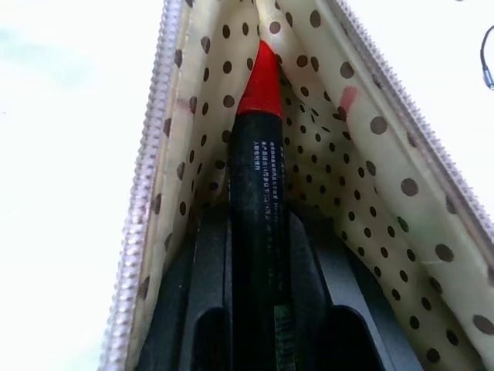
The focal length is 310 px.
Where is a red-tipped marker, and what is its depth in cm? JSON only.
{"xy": [258, 192], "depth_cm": 8.4}
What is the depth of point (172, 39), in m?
0.062
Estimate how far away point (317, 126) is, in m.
0.108
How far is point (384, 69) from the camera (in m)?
0.063
